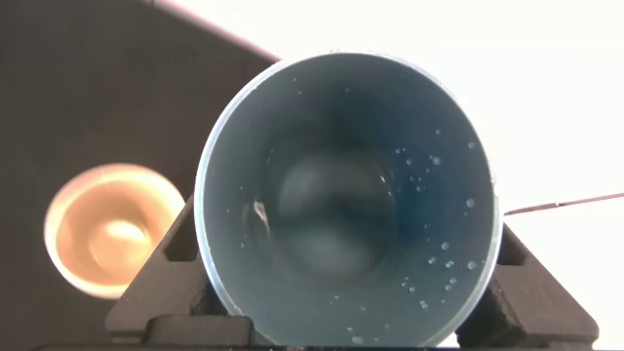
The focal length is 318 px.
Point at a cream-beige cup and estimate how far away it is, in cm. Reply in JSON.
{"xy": [111, 239], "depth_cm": 26.9}
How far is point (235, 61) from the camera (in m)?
0.40
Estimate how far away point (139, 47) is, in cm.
33.6
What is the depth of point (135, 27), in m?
0.34
